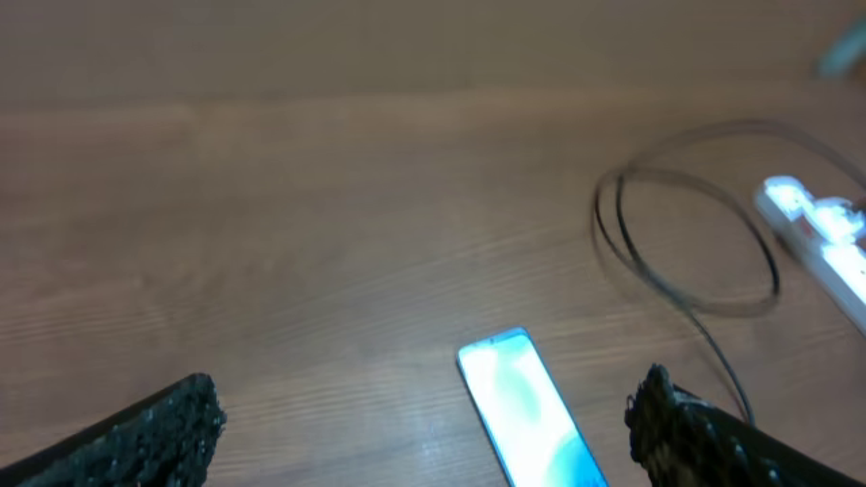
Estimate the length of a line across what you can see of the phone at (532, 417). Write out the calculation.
Physical size: about 7.4 cm
Opposite edges: (490, 438), (563, 402)
Size in pixels = sqrt((563 - 490)^2 + (438 - 402)^2) = 81 px
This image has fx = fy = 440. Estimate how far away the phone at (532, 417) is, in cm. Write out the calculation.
Distance from the camera = focal length * physical size / size in pixels = 440 * 7.4 / 81 = 40.2 cm
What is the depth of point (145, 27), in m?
0.472
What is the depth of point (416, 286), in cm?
44.4
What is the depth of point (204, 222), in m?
0.452
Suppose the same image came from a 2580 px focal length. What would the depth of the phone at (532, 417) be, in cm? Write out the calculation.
Distance from the camera = focal length * physical size / size in pixels = 2580 * 7.4 / 81 = 235.7 cm
